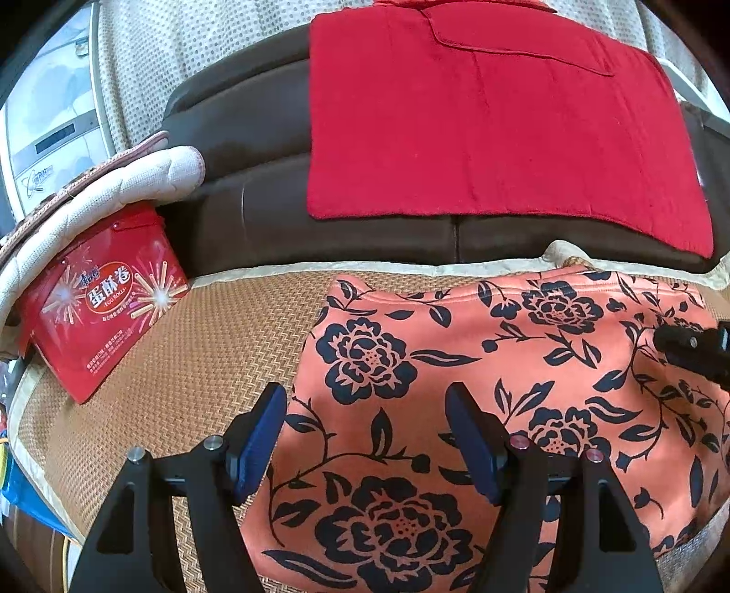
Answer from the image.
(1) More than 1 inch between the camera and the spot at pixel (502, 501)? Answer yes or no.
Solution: Yes.
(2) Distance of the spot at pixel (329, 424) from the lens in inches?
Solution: 6.8 inches.
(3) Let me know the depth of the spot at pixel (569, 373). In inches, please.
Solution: 6.2 inches.
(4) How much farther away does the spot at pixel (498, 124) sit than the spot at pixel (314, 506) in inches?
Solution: 7.3 inches.
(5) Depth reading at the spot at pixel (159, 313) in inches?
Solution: 14.7 inches.
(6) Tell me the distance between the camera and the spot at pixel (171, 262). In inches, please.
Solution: 15.8 inches.
